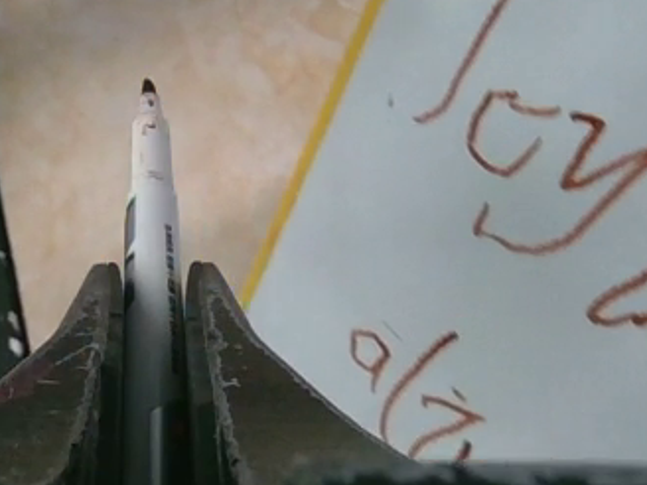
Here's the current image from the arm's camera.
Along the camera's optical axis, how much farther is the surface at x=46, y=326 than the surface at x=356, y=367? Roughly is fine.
My estimate is 5 inches.
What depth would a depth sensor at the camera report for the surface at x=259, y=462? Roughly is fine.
It's about 3 inches away.
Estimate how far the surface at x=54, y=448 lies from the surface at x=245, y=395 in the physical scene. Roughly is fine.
They're about 1 inch apart.
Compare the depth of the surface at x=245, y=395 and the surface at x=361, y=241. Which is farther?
The surface at x=361, y=241, it's more distant.
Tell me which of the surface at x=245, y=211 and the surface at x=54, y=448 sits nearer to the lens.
The surface at x=54, y=448 is closer to the camera.
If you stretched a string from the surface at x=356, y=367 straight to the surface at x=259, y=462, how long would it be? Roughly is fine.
Around 12 inches, point to point.
